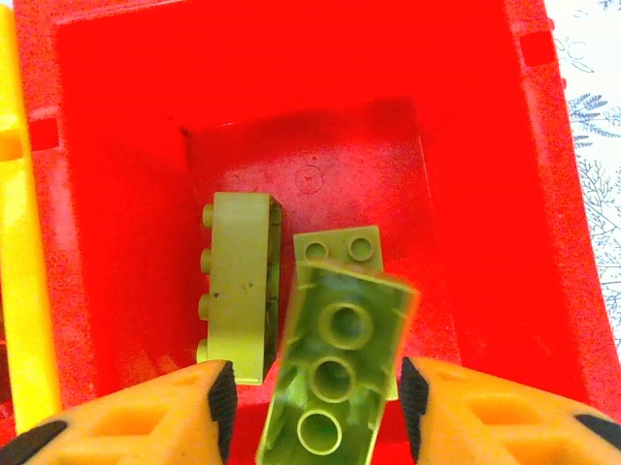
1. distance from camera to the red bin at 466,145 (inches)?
4.6 in
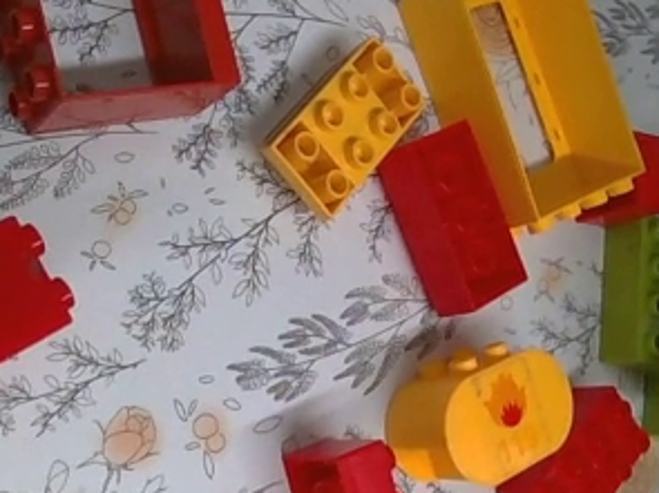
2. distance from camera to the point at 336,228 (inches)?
12.4 in
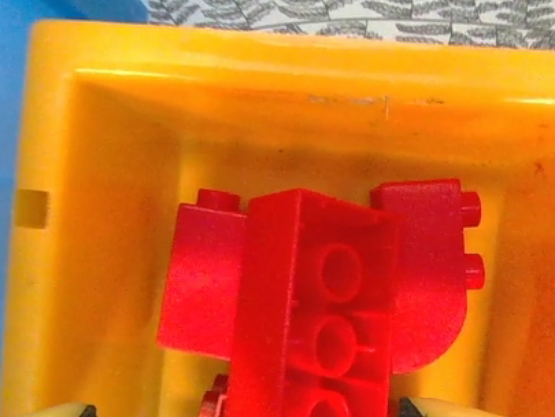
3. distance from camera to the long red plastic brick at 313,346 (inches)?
4.5 in
